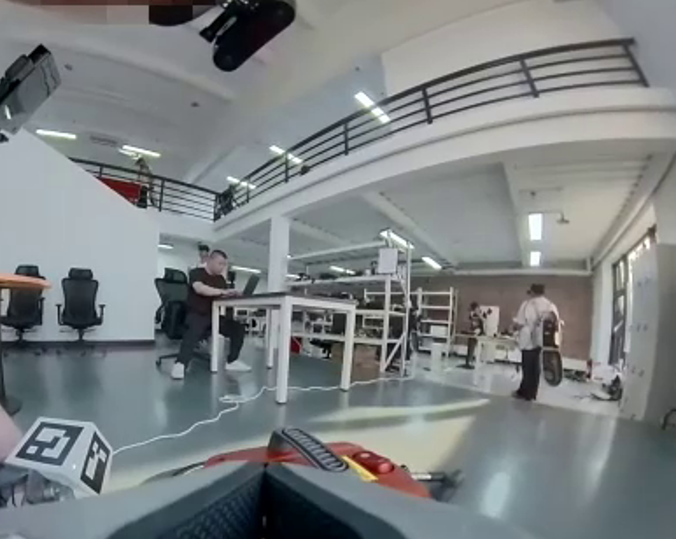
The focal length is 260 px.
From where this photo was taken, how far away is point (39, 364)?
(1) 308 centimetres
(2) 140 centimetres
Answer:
(2)
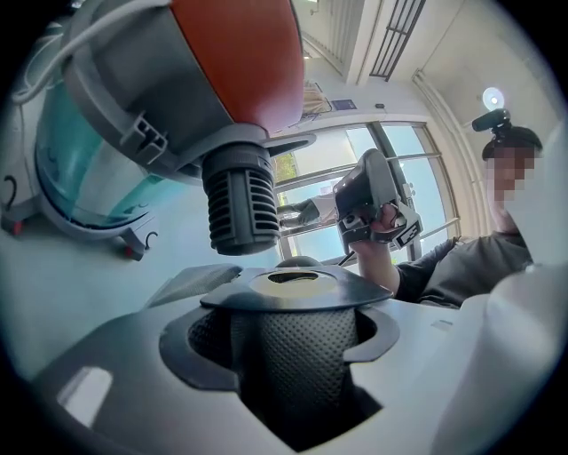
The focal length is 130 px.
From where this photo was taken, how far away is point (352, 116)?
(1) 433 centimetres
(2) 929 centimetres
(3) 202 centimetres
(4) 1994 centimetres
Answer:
(3)
